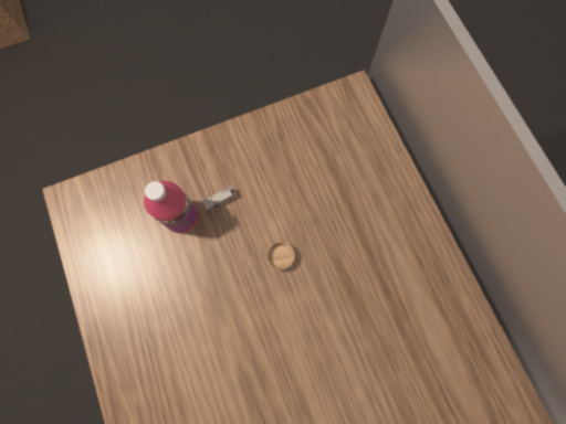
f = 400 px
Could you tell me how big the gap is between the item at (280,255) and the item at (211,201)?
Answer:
about 12.6 cm
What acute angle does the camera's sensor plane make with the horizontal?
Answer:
about 15 deg
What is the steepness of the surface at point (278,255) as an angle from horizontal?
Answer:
about 0 deg
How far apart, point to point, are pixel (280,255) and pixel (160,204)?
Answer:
about 24.8 cm
